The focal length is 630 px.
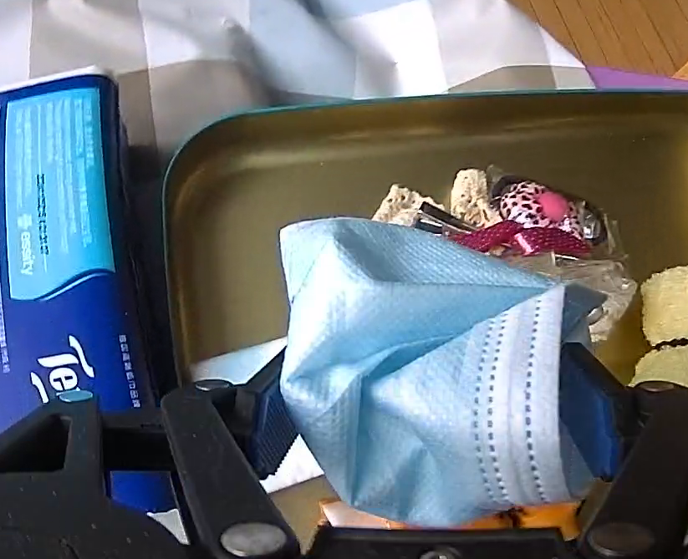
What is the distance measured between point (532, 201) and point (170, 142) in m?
0.163

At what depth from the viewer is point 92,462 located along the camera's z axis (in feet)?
0.262

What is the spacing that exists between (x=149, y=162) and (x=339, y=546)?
0.760 ft

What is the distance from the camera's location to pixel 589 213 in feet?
0.852

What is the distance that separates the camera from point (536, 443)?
0.341ft

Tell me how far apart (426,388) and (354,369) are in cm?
1.4

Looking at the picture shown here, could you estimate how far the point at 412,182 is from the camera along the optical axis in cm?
27.8

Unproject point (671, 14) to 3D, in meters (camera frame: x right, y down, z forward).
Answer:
(0.568, -0.462, 0.913)

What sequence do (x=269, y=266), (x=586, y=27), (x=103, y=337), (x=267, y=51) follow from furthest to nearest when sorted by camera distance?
1. (x=586, y=27)
2. (x=267, y=51)
3. (x=269, y=266)
4. (x=103, y=337)

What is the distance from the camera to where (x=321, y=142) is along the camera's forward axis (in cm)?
27.3

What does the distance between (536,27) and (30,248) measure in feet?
0.944

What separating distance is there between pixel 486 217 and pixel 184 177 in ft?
0.423

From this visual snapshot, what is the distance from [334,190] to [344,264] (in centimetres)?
15.8

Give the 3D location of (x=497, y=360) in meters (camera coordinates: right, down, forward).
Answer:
(0.027, 0.015, 0.109)

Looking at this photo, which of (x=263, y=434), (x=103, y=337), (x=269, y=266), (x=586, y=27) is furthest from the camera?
(x=586, y=27)

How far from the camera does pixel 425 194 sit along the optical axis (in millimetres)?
277

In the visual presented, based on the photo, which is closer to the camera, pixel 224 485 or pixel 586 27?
pixel 224 485

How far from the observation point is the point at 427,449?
114 mm

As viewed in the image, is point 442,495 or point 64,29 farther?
point 64,29

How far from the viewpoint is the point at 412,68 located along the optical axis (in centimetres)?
34.2

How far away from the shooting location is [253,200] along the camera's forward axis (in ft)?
0.875

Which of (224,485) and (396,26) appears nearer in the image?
(224,485)

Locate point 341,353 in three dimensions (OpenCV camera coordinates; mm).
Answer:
(-1, 14, 117)
